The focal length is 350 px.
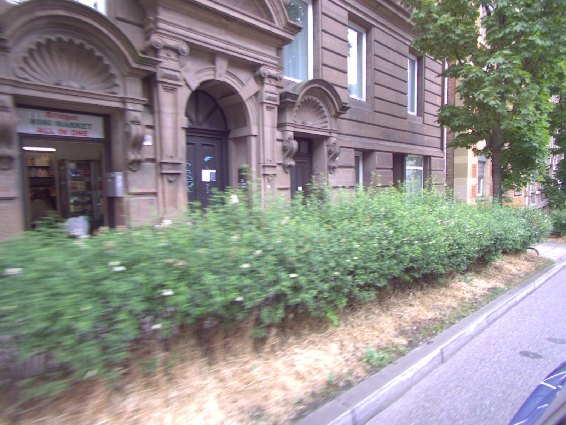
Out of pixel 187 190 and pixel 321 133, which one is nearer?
pixel 187 190

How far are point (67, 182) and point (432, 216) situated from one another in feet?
18.8

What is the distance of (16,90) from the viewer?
3.88m

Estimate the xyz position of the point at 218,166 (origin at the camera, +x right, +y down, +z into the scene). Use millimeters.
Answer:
(-1277, -884, 6909)

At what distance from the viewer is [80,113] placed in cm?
479

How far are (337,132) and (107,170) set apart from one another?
5.08 metres

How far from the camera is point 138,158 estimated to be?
4.89 metres

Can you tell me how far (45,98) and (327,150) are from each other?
5603 millimetres

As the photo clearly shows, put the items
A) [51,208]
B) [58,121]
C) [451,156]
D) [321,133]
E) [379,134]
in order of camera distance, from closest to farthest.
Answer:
[58,121], [51,208], [321,133], [379,134], [451,156]

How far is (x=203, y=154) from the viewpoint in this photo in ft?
21.9

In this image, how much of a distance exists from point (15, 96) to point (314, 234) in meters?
3.84

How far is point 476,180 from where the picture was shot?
16.5 meters

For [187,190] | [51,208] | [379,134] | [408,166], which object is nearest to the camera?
[187,190]

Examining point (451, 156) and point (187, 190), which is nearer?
point (187, 190)

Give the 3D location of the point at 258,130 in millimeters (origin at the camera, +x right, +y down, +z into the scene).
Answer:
(-463, -1495, 6618)

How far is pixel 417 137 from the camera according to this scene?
1177 cm

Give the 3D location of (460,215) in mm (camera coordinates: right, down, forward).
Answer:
(2704, 41, 5484)

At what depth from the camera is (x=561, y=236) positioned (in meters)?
15.9

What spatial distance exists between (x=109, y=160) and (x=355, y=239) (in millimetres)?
3815

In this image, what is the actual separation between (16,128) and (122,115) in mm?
1277

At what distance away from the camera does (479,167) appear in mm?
16632

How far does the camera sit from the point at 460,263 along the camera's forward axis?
17.6ft

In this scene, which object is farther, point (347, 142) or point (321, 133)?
point (347, 142)
